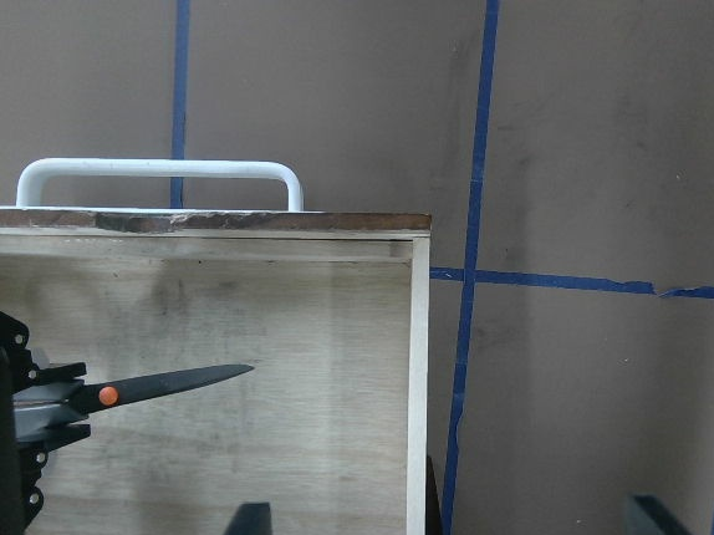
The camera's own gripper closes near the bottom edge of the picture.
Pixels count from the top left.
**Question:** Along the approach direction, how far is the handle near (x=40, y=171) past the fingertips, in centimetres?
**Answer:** 18.8

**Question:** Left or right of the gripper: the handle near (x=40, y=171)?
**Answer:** left

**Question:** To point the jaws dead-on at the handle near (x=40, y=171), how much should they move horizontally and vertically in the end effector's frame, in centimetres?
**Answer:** 22.4 left / 11.7 up

